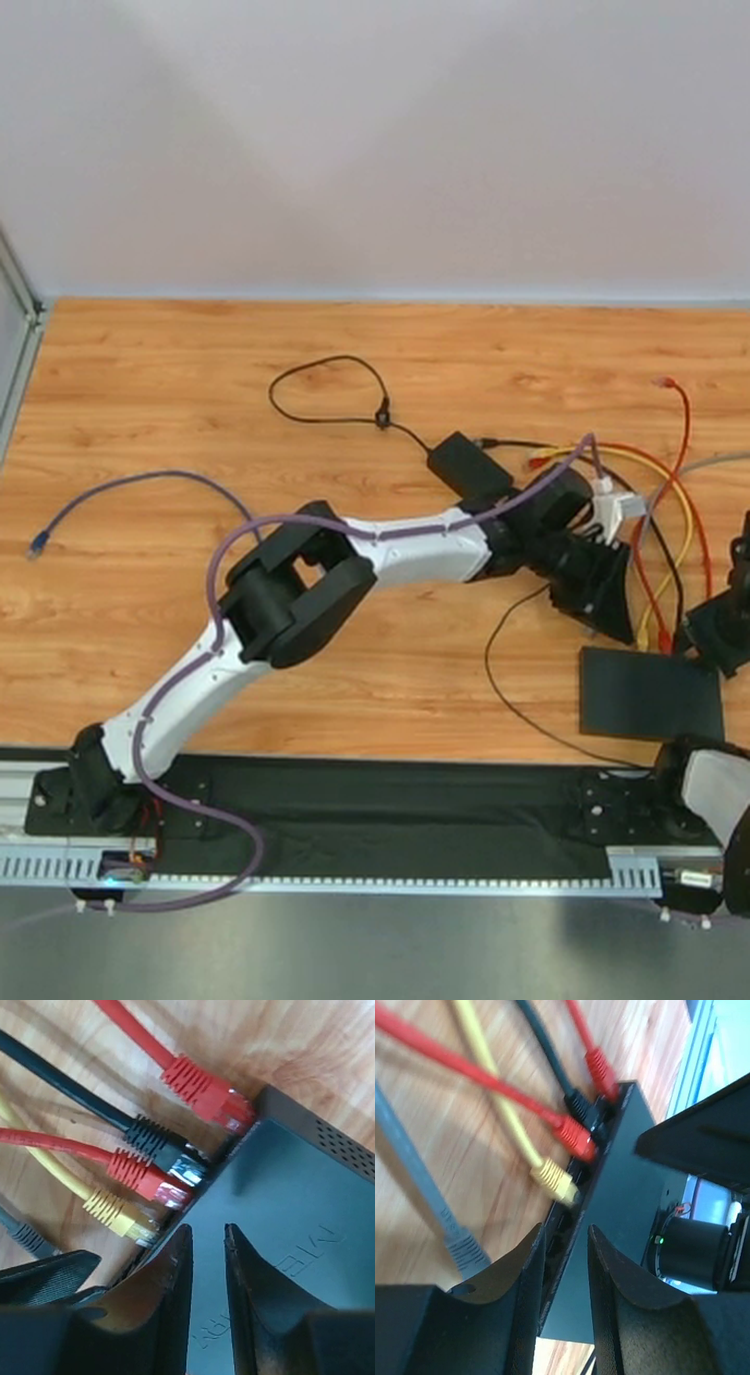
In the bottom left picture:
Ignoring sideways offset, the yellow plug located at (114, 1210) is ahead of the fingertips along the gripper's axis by 1.0 in.
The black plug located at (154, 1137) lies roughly 1.6 in from the fingertips.
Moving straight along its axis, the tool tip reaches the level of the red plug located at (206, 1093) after 1.2 in.
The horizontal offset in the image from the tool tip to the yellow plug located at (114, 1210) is 1.6 in left.
